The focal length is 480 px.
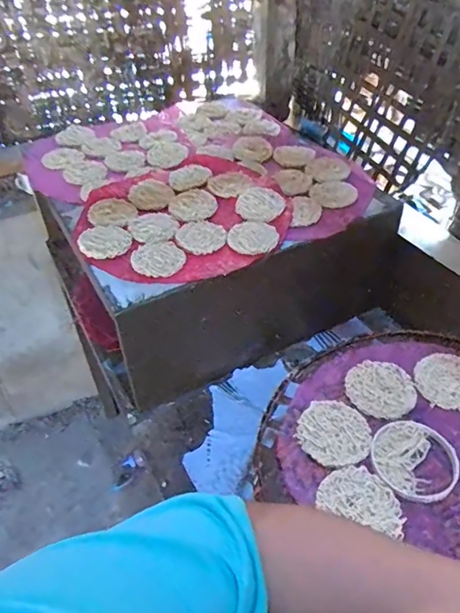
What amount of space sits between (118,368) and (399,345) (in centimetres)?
48.9

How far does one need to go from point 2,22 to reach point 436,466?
118.2 cm

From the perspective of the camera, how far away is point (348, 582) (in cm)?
31.2

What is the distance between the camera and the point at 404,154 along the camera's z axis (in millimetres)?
968

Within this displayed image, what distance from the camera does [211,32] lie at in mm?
1276

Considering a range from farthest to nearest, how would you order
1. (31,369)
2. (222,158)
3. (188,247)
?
(31,369)
(222,158)
(188,247)

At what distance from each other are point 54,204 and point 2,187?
519 mm

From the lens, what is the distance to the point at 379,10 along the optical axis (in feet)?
3.295

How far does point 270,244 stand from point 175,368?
258 millimetres

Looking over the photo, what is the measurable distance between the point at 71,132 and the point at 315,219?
57.3 cm

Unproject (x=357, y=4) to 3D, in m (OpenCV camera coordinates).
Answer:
(0.281, -0.667, 1.066)

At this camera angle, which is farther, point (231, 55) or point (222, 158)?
point (231, 55)

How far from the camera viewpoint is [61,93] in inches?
47.93

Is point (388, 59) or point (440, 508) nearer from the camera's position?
point (440, 508)

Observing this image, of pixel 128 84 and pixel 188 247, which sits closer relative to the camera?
pixel 188 247

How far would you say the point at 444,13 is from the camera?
888 mm

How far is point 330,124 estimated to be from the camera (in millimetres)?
1209

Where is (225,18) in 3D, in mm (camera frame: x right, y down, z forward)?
(-12, -754, 1267)

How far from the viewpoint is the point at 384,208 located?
0.829 metres

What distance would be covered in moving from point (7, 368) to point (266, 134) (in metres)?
1.048

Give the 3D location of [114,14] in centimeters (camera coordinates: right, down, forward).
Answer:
(-28.0, -70.9, 117.2)

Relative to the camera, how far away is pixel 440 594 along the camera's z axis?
11.64 inches

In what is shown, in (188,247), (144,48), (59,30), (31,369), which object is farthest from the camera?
(31,369)
